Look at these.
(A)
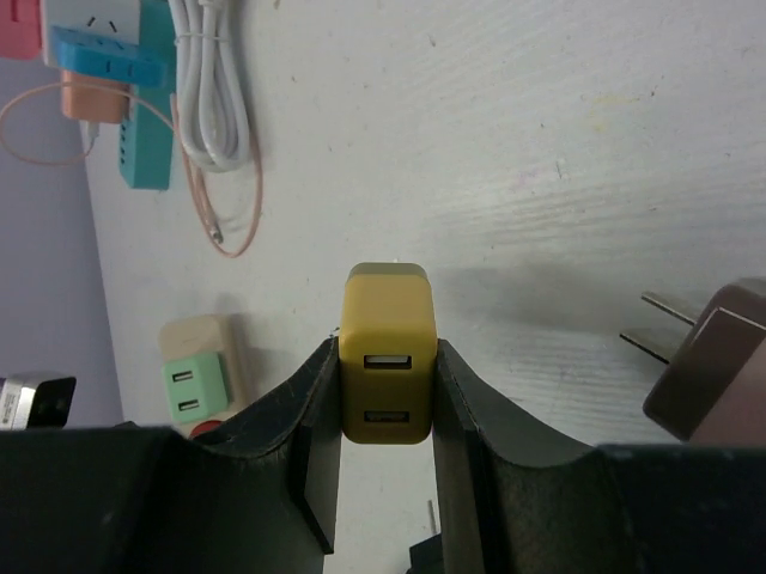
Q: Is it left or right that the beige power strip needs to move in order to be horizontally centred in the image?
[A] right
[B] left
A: A
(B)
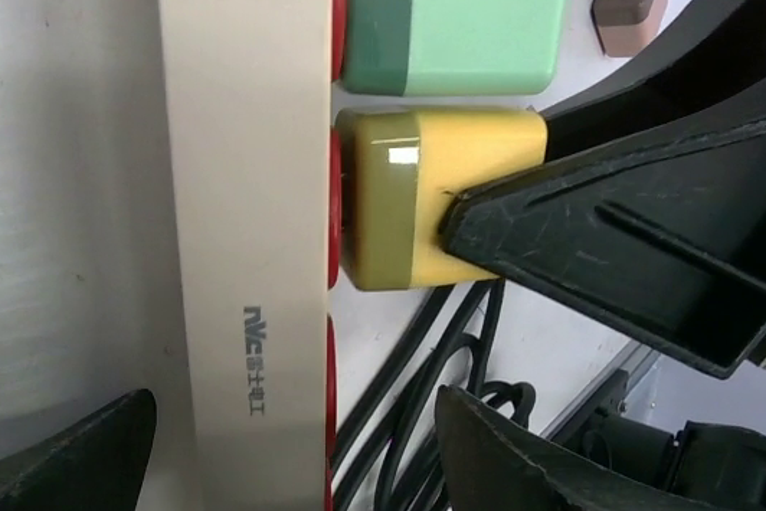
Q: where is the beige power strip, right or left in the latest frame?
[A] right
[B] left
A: B
